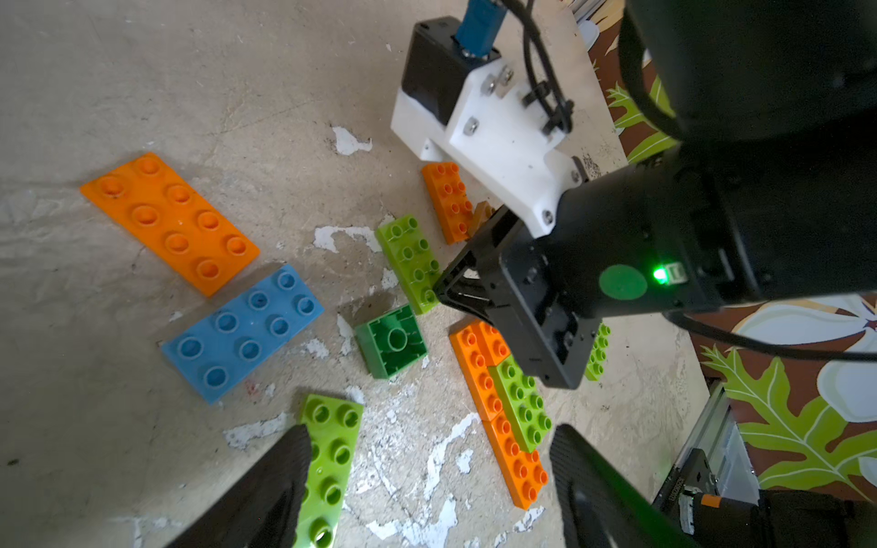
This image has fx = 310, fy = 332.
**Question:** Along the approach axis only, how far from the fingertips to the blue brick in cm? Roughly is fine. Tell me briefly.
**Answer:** Roughly 6 centimetres.

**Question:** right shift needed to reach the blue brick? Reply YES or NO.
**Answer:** NO.

